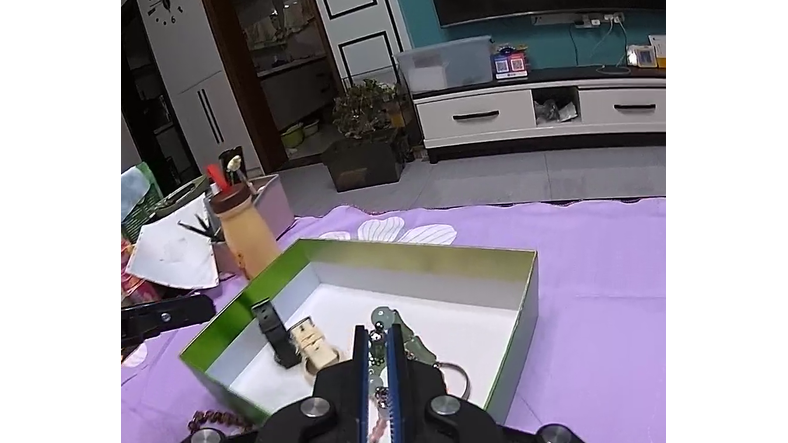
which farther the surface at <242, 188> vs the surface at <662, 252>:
the surface at <242, 188>
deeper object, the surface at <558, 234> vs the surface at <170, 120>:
the surface at <170, 120>
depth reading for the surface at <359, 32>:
2.0 meters
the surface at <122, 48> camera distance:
2.8 meters
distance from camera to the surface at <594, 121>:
1.5 meters
